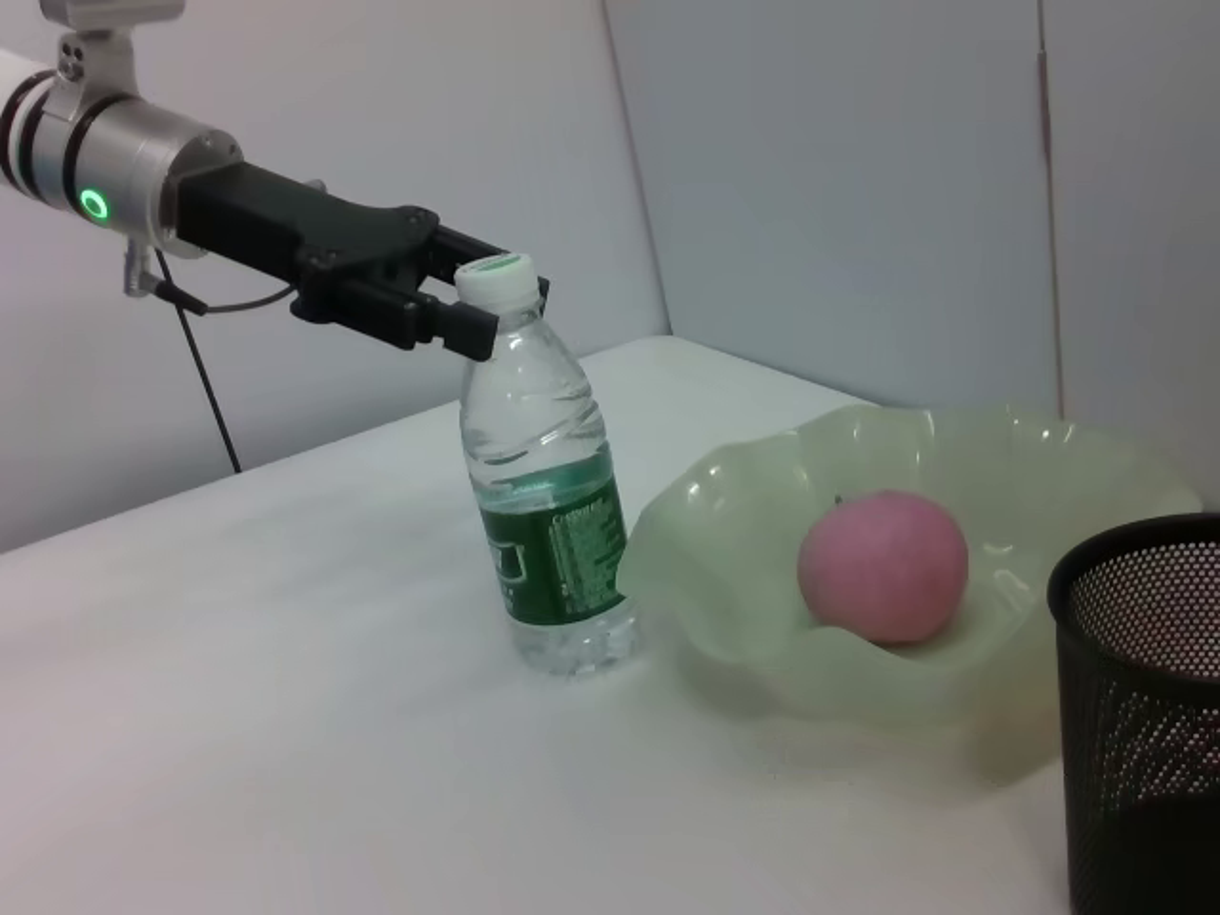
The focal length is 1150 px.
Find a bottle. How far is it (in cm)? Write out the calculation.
Position in the image: (536, 447)
Edge pixels: (492, 258), (588, 673)
Size in the image = √((588 - 492)² + (673 - 258)²) = 426 px
Physical size ≈ 18.4 cm
Distance from the camera = focal length · physical size / size in the image = 1150 · 18.4 / 426 = 49.7 cm
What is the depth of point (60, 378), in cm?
80.8
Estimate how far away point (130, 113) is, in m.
0.488
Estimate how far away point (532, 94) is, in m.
0.863
